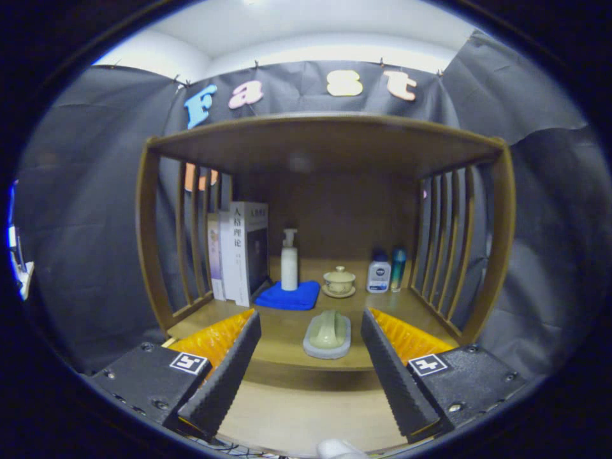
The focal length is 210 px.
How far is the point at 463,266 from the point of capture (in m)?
0.276

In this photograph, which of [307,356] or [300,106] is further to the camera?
[300,106]

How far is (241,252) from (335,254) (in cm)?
26.3

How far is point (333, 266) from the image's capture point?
568 millimetres

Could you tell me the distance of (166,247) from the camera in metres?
1.009

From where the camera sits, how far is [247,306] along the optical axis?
0.434 meters

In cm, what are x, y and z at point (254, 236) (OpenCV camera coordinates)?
(-12.2, 1.8, 47.3)

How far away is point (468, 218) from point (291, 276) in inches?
17.53

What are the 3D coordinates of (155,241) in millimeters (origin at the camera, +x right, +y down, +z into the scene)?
(-259, 22, 280)

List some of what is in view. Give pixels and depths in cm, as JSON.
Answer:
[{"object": "tabletop", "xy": [285, 331], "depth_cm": 34.0}]

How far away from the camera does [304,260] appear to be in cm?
57.7

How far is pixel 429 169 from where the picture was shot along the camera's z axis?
1.232 feet

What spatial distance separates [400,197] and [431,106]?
78.5cm

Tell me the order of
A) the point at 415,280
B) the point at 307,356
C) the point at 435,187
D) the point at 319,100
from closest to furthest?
the point at 307,356 < the point at 435,187 < the point at 415,280 < the point at 319,100

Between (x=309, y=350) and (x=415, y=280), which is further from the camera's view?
(x=415, y=280)

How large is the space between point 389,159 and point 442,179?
14.5cm

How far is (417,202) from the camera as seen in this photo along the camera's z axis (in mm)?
505

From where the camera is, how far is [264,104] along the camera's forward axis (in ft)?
2.926
